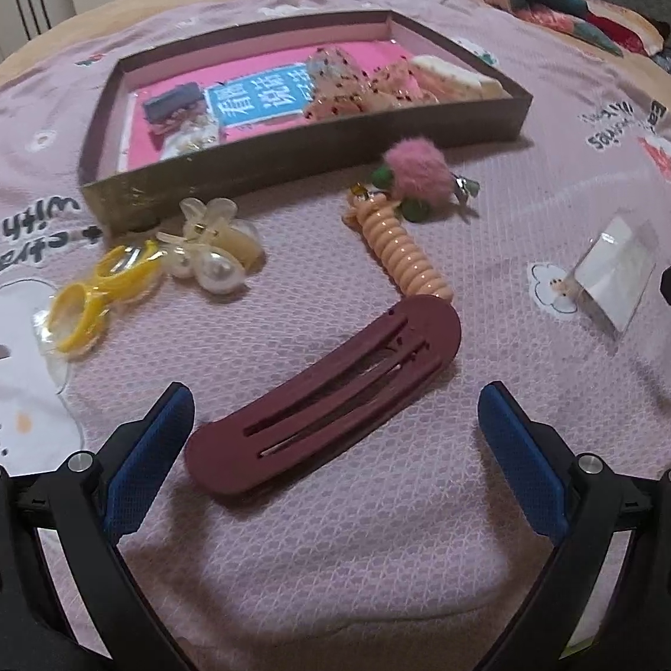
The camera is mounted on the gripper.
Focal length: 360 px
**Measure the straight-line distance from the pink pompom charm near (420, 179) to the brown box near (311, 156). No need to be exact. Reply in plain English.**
In the real scene, the pink pompom charm near (420, 179) and the brown box near (311, 156) are separated by 6 centimetres, point to point.

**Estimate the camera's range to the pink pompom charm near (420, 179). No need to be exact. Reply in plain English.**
Relative to the camera, the pink pompom charm near (420, 179) sits at a depth of 17 centimetres.

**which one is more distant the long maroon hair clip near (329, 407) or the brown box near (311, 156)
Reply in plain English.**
Ranking the long maroon hair clip near (329, 407) and the brown box near (311, 156) by depth, the farther comes out as the brown box.

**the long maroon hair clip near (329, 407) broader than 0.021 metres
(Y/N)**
Y.

